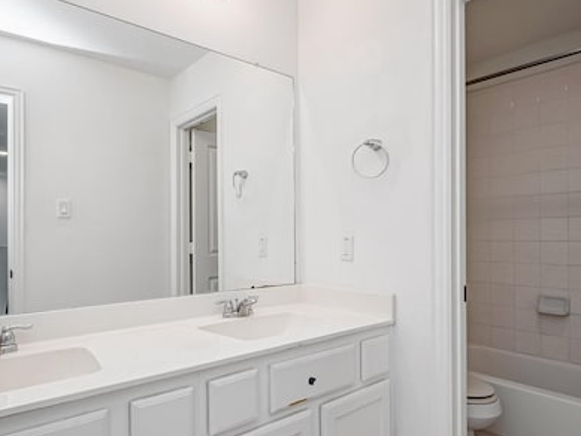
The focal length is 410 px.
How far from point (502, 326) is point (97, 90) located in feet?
9.23

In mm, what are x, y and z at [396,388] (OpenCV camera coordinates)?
(433, 716, 1702)

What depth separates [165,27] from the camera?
1693 mm

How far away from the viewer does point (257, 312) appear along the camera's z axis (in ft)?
6.08

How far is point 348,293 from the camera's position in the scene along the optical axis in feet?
6.17

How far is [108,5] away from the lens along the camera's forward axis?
1543 mm

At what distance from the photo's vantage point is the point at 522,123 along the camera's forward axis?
2.83m

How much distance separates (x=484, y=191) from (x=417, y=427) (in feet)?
6.19

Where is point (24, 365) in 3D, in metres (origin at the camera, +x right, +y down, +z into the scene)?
(-0.80, 0.44, 1.14)

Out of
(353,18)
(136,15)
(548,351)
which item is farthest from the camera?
(548,351)

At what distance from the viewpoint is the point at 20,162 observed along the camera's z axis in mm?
1339

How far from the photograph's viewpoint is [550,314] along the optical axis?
264 cm

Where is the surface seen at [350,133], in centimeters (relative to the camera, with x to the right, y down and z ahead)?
(27, -39, 193)

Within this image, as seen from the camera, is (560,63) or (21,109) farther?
(560,63)

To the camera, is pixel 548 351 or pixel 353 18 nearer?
pixel 353 18

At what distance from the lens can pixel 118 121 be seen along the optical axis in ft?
5.19

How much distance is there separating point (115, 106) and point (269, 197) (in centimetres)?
85

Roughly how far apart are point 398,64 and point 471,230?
1.71 metres

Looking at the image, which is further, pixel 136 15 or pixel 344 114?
pixel 344 114

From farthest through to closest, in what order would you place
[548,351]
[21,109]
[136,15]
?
[548,351] > [136,15] > [21,109]

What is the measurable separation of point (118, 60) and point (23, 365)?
45.4 inches

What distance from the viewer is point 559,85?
2.67 m

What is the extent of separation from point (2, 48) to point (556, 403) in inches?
113
